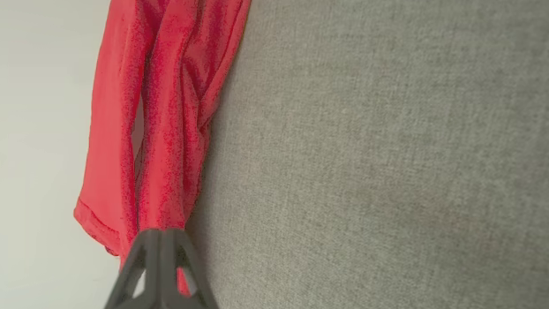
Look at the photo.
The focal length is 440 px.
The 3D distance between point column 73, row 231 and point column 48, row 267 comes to 6.2 centimetres.
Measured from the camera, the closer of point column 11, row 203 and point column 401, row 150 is point column 401, row 150.
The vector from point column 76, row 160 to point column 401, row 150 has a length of 46.4 centimetres.
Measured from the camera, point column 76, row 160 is 52.1 centimetres away.
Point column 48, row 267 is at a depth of 51.7 centimetres.
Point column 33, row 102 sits 49.2 centimetres from the camera.
